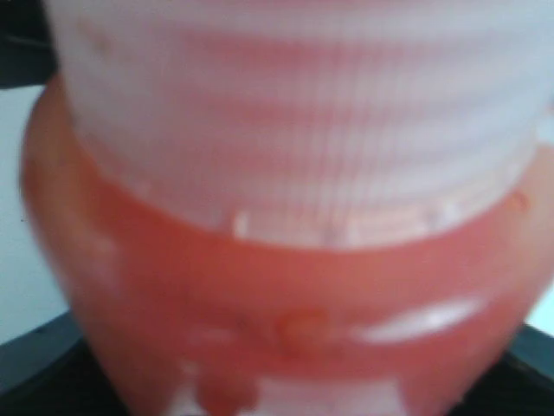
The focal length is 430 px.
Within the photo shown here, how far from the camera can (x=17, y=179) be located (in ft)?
0.771

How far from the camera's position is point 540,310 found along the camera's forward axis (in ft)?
0.817

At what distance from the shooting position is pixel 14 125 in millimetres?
250

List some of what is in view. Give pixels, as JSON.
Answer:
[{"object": "bottle", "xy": [286, 295]}]

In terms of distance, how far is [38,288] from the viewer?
21.1 cm

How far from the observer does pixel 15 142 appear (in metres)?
0.245

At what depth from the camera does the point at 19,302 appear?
0.206 meters
